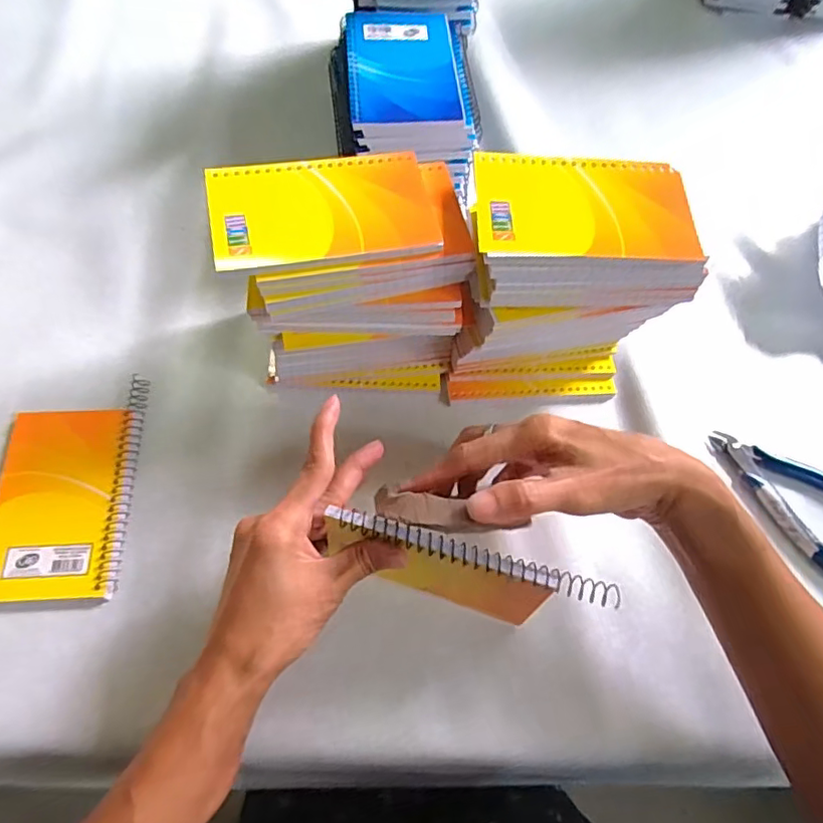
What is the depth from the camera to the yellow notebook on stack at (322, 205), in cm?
34.6
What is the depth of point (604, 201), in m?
0.342
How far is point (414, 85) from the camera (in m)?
0.431
